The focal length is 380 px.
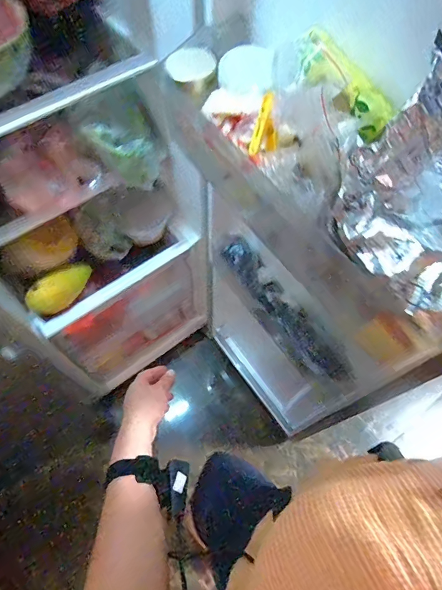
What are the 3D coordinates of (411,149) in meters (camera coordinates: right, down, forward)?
(0.153, -0.117, 0.308)

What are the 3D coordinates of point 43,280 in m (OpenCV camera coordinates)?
(-0.393, -0.031, 0.849)

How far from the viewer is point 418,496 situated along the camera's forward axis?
253mm

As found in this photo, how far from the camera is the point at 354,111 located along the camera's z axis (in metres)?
0.329

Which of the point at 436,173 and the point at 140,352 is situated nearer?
the point at 436,173

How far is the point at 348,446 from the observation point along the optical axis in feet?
4.305

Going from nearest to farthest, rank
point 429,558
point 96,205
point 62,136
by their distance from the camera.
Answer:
point 429,558
point 62,136
point 96,205

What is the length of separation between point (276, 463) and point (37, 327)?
92.9cm

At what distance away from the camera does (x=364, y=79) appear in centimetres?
32.0

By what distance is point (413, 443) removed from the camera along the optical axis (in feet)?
4.362

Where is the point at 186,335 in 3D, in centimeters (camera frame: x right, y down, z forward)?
(-12.1, 14.5, 135.9)

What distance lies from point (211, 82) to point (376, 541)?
0.427 m

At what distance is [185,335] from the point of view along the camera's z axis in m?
1.354

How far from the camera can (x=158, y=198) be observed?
36.51 inches

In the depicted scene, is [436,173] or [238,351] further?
[238,351]

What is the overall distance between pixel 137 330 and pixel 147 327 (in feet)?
0.107

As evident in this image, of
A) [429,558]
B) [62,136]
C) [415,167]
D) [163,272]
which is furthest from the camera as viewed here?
[163,272]

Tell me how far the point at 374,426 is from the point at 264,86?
4.252 feet

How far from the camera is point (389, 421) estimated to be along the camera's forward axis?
53.59 inches

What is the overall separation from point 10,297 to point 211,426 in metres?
0.872

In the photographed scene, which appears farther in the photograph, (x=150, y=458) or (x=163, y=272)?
(x=163, y=272)

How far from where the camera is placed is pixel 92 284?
3.056 feet

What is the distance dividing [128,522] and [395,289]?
1.174ft
